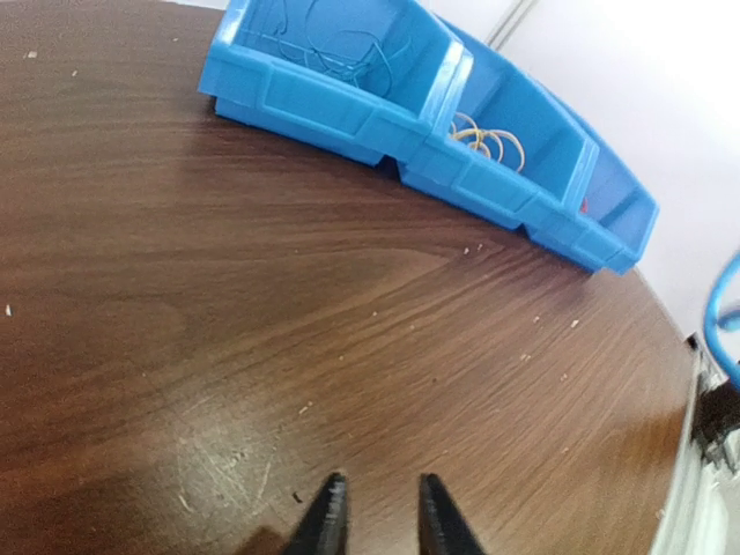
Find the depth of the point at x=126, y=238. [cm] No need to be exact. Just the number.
15
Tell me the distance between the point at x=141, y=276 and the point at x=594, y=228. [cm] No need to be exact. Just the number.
37
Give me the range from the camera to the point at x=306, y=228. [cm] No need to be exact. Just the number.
22
